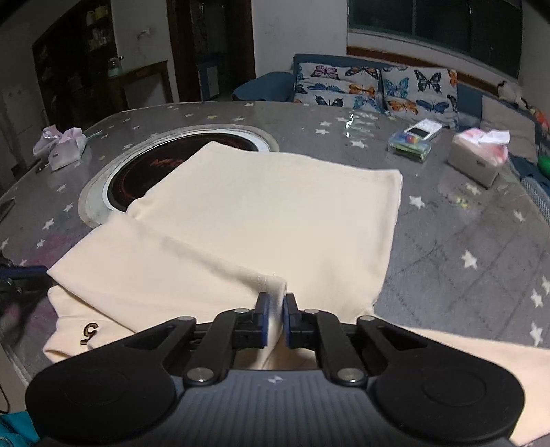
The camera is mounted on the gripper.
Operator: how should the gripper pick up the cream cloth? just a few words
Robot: pinch a raised fold and lift gently
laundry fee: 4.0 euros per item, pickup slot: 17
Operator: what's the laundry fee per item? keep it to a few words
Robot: 4.0 euros
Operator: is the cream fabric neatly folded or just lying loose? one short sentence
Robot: it's lying loose and bunched up near the gripper.
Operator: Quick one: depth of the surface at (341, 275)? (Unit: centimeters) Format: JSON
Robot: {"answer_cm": 18.4}
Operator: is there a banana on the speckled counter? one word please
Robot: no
